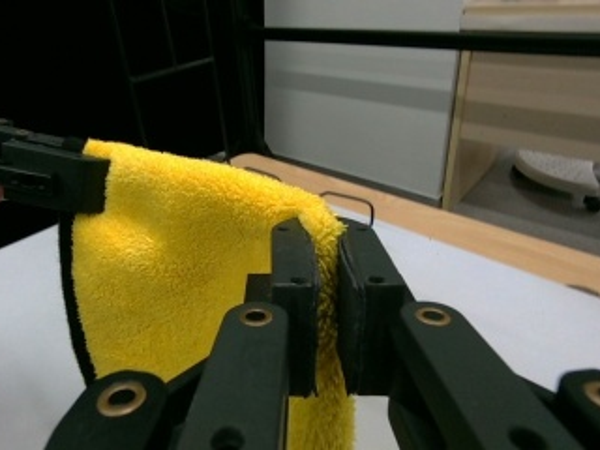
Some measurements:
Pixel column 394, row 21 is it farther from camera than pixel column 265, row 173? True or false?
True
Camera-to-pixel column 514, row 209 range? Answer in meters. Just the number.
1.61
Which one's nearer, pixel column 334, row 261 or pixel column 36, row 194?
pixel column 334, row 261
